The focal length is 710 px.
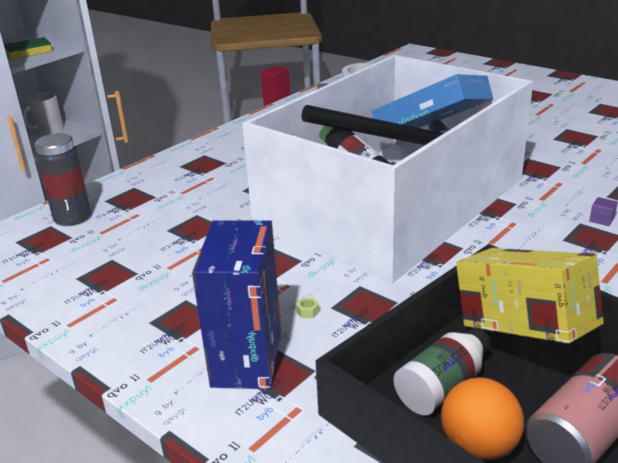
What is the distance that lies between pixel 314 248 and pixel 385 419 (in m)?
0.40

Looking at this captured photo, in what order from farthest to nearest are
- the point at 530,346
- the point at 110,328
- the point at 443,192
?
the point at 443,192
the point at 110,328
the point at 530,346

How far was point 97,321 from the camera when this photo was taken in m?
0.91

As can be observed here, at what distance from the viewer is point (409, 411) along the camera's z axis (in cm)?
74.4

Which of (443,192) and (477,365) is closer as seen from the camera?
(477,365)

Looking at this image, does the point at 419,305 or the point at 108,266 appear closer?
the point at 419,305

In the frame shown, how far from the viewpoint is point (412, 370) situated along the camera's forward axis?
2.363 feet

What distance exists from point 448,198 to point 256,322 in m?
0.39

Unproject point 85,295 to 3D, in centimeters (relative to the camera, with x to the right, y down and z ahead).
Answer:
(-30.1, 8.6, 96.0)

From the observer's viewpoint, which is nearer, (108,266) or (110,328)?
(110,328)

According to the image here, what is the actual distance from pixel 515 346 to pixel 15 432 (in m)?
1.31

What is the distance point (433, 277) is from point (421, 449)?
0.35 metres

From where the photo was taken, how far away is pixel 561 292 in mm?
696

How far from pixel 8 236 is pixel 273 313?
528 mm

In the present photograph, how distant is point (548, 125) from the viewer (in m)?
1.38

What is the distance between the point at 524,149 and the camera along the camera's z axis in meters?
1.16

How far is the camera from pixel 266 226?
784 millimetres

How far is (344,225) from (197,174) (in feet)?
1.32

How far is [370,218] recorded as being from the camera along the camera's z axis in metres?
0.93

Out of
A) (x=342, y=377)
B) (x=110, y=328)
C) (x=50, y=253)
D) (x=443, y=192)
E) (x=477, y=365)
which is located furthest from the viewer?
(x=50, y=253)

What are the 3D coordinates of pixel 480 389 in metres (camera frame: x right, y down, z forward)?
(0.159, 0.146, 0.660)

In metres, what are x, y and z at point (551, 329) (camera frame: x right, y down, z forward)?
(0.244, 0.099, 0.714)

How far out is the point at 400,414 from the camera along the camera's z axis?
0.64m
